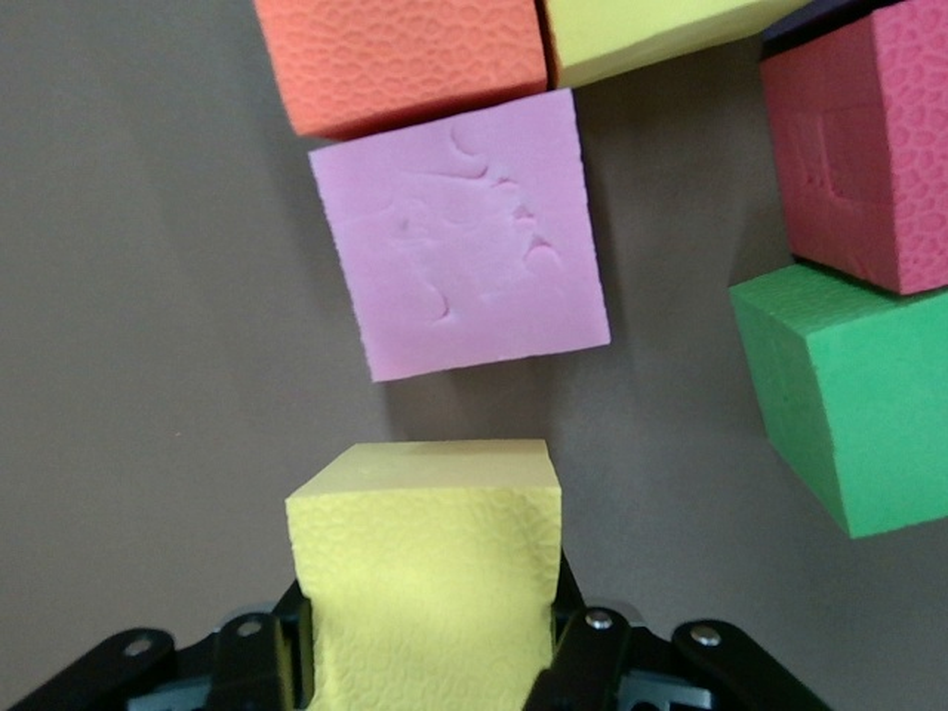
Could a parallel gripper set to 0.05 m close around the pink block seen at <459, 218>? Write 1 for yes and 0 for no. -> 0
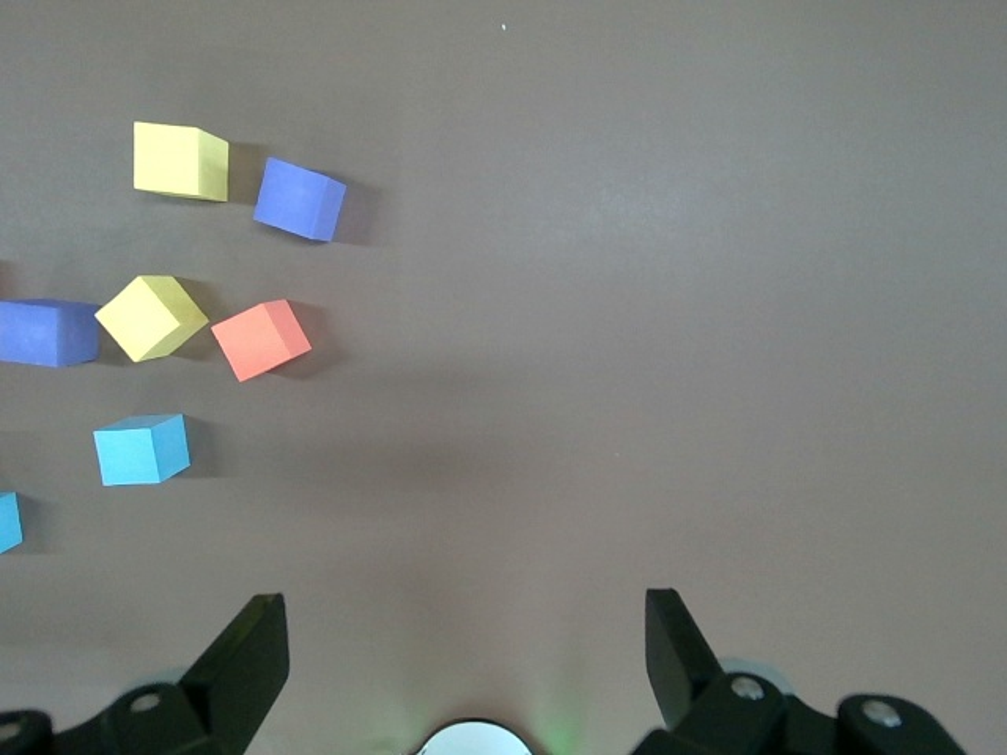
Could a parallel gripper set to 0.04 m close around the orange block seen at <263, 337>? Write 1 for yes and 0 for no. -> 0
